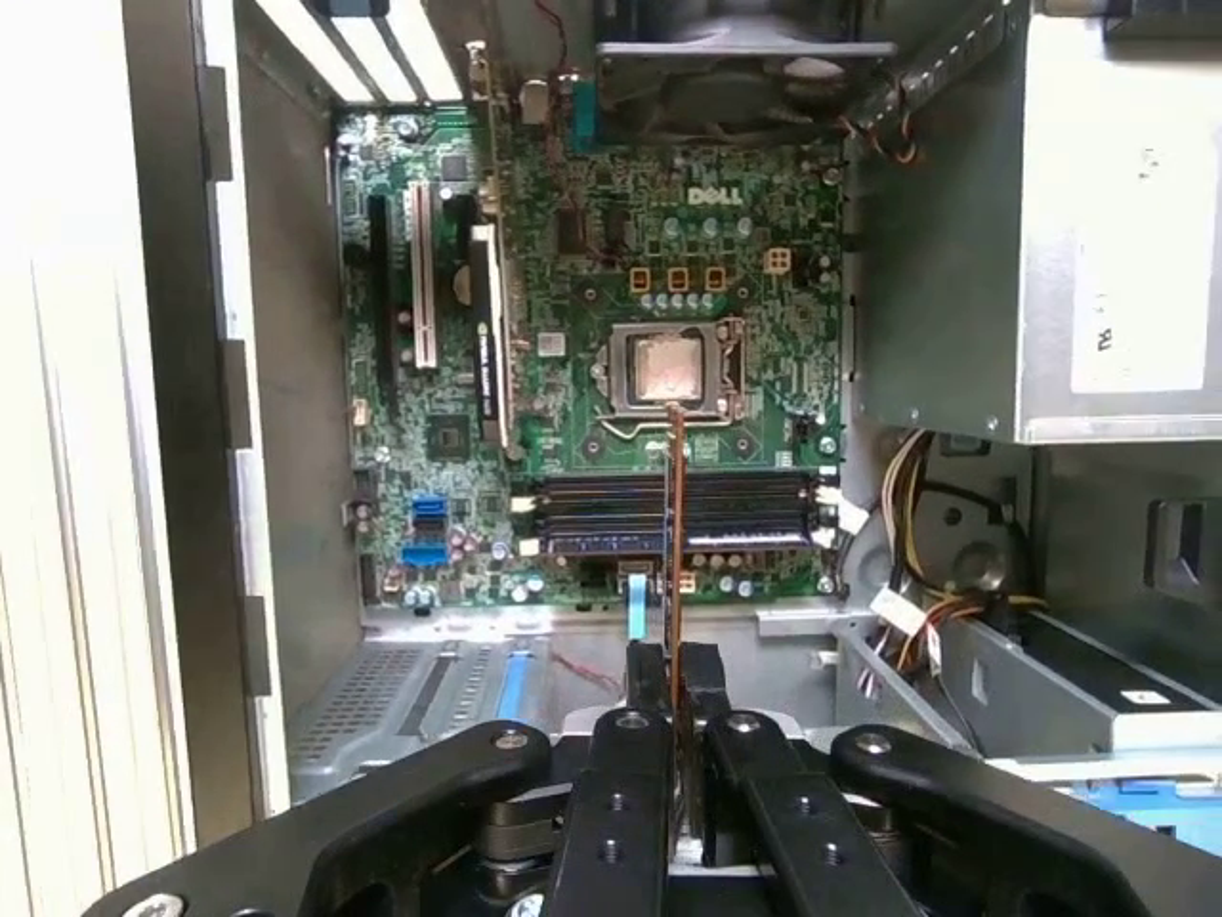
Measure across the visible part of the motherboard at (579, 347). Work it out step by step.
True span ≈ 24.4 cm
Edge pixels: (345, 354), (838, 341)
Span in the image = √((838 - 345)² + (354 - 341)²) = 493 px
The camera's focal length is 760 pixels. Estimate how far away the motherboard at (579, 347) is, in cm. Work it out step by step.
Distance from the camera = focal length × true span / span in the image = 760 × 24.4 / 493 = 37.6 cm
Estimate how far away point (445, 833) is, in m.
0.099
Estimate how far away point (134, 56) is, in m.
0.207
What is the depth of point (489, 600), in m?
0.389
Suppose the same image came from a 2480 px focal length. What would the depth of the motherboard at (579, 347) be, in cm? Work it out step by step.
Distance from the camera = focal length × true span / span in the image = 2480 × 24.4 / 493 = 122.7 cm
